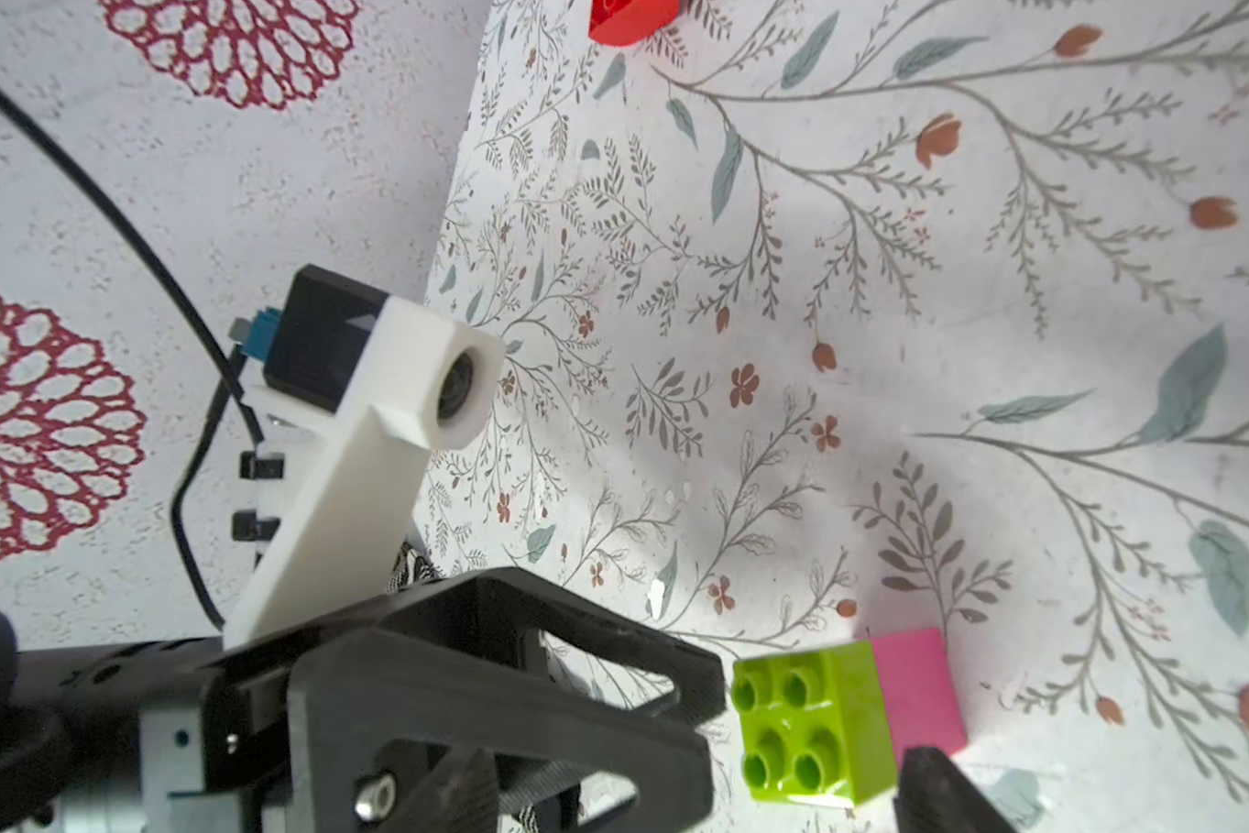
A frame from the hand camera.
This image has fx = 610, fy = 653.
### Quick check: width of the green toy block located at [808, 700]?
I'd estimate 3.5 cm.

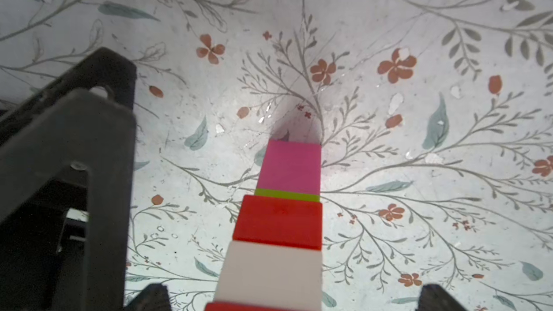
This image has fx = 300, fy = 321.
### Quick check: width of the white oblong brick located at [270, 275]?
I'd estimate 1.9 cm.

